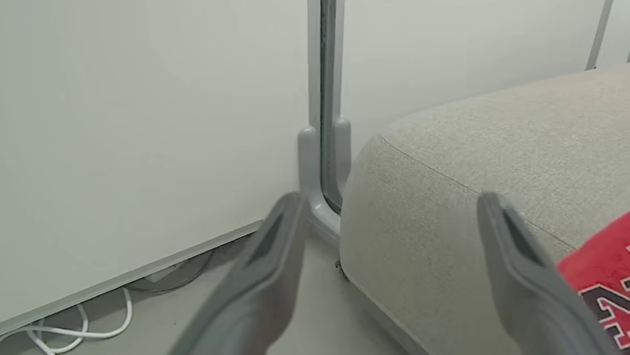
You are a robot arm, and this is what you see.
Compare the depth of the spot at pixel x=320, y=1 and the spot at pixel x=477, y=351; which is closer to the camera? Return JSON. -> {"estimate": "spot at pixel x=477, y=351"}
Along the optical axis, what's the offset from the spot at pixel x=428, y=252 to the spot at pixel x=13, y=89? (Unit: centimeters) Return JSON. -> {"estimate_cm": 8.7}
depth of the spot at pixel x=369, y=308
(Unit: centimeters) Return JSON. -> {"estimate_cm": 64.6}
Guess how far the spot at pixel x=212, y=64 is from the lens. (Unit: centimeters) Return JSON. -> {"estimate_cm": 68.2}
Looking at this photo, what's the depth of the spot at pixel x=589, y=115? (Unit: centimeters) Return JSON. -> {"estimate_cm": 52.6}
From the spot at pixel x=320, y=1, how far is the spot at pixel x=477, y=351? (Unit: centimeters) Return JSON. -> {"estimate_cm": 57.9}
How far is the spot at pixel x=13, y=89 from the spot at pixel x=369, y=308? (Unit: centimeters) Return JSON. -> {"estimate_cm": 51.5}
